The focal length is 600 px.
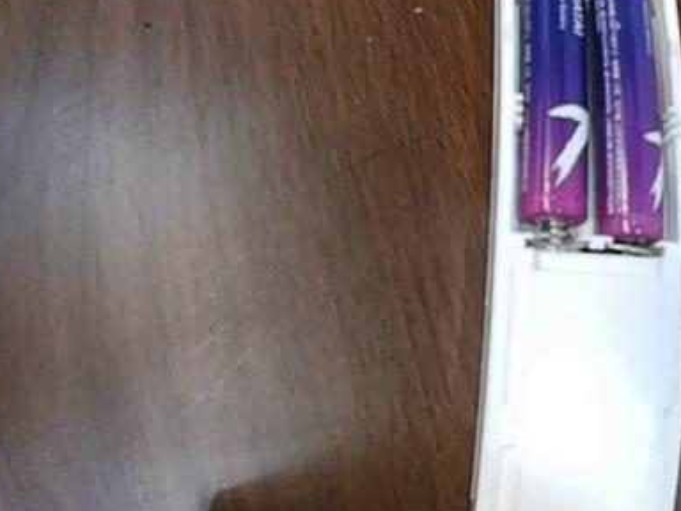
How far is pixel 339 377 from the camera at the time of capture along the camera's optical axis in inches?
4.09

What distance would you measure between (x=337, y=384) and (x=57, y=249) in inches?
2.59

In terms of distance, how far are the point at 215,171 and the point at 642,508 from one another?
0.306ft

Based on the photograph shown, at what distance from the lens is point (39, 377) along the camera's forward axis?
11.6cm

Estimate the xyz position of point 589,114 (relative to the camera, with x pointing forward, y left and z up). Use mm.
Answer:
(81, -36, 21)

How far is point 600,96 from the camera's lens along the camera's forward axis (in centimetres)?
8.0

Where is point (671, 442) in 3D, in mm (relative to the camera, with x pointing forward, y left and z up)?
(72, -45, -26)

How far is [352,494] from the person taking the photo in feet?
0.331

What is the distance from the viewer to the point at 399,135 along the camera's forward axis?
0.352ft

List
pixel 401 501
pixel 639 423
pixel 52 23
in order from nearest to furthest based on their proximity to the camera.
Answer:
pixel 639 423, pixel 401 501, pixel 52 23

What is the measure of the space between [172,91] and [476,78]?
0.061 metres

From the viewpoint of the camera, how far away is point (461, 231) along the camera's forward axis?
10.3 cm

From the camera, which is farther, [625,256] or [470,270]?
[470,270]

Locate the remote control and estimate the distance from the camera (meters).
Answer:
(584,405), 0.075 meters

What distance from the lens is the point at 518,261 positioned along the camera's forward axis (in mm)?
80

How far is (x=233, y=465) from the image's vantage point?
0.346 ft

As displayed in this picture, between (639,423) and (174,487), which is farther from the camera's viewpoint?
(174,487)

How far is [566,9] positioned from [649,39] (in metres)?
0.014
